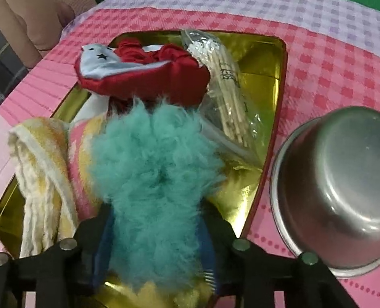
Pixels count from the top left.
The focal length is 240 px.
Compute the depth of the upturned steel bowl at <346, 175> in camera coordinates. Measure in meters.
0.110 metres
Give me the range from the camera to the fluffy teal scrunchie at <154, 171>. Measure in meters.
0.102 metres
Which has more distance from the camera: pixel <93, 72> or pixel <11, 285>?
Pixel <93, 72>
Check whether the distance from the camera to pixel <75, 95> exceeds 0.3 metres.
No
Check the photo: how much farther is pixel <107, 301> than pixel <326, 215>, in meters?
0.027 metres
So how far away from us is pixel <320, 285> in this picture, in meters?
0.061 metres
